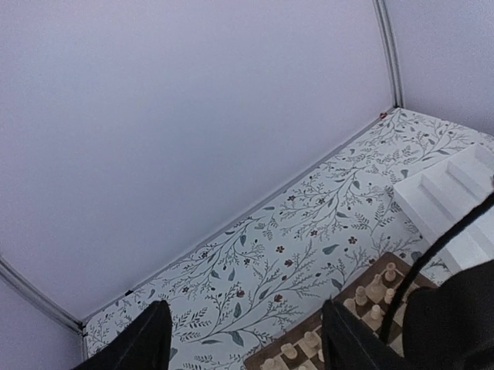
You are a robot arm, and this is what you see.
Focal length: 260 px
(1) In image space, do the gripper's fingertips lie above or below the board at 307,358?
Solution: Above
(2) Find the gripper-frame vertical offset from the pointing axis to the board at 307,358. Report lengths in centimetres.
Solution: 26.0 down
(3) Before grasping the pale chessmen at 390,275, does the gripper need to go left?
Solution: Nope
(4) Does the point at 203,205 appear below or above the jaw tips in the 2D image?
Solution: Above
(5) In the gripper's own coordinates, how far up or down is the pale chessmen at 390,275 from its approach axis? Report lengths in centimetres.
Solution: 18.4 down
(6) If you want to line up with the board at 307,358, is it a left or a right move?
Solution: right
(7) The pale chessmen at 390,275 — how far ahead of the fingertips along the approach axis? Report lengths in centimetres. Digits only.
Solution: 18.1
